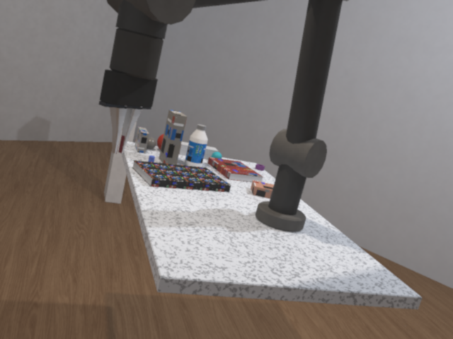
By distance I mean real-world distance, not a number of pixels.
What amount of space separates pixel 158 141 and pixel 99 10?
12.022 feet

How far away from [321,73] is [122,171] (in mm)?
2623

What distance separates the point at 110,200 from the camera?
3.517m

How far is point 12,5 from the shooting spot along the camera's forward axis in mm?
4161

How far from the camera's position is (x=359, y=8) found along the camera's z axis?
3852 mm

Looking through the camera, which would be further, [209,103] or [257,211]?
[209,103]

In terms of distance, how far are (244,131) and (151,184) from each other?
342.8cm

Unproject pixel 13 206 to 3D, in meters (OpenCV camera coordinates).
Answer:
(-1.393, 0.242, 3.036)

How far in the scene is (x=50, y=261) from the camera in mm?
2462

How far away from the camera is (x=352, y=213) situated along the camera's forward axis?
12.931 ft

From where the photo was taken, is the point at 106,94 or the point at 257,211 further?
the point at 257,211

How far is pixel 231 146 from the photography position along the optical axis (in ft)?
15.537

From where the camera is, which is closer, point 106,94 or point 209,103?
point 106,94

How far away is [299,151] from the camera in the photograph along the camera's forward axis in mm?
1116

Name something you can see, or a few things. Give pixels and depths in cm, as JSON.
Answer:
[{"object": "box", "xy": [261, 188], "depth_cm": 140.7}]

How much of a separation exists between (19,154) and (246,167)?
317.1cm

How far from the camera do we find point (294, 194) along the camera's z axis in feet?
3.808

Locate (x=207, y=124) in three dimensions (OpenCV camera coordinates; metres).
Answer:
(-0.199, -0.476, 4.930)
